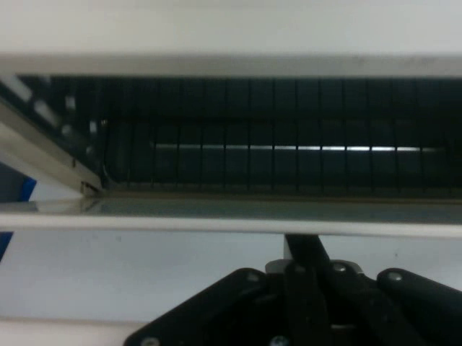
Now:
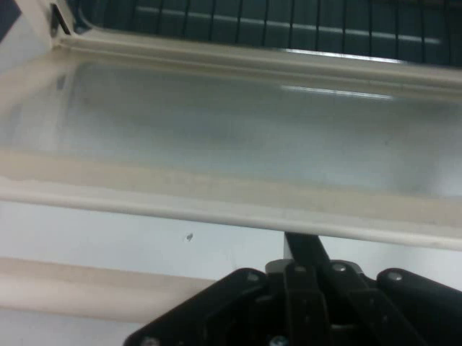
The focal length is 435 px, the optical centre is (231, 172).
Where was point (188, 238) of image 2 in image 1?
out of view
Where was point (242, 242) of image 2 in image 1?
out of view
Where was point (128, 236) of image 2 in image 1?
out of view
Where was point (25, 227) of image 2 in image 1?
out of view
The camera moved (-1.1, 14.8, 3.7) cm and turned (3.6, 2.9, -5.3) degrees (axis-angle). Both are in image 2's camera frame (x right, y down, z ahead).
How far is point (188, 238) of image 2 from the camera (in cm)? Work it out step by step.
Same point in image 1: out of view, so can't triangulate
Estimated depth ≈ 36.2 cm
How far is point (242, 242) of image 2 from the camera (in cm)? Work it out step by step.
Same point in image 1: out of view, so can't triangulate
Estimated depth ≈ 36.0 cm
